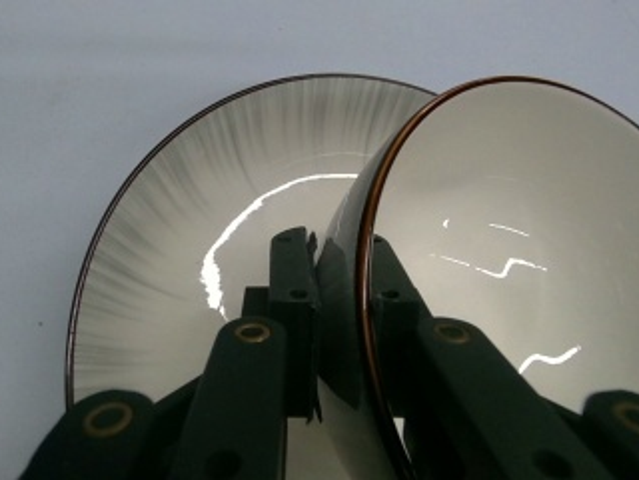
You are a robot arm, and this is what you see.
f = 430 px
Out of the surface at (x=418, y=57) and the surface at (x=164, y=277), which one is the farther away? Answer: Looks like the surface at (x=418, y=57).
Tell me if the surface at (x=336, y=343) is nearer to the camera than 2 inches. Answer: no
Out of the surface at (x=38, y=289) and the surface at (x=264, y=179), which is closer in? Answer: Closer: the surface at (x=38, y=289)
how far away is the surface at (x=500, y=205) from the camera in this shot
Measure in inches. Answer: Estimated at 5.3 inches.
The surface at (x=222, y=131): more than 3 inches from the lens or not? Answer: yes
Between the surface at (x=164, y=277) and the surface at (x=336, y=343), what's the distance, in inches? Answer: Around 2.6 inches, point to point.
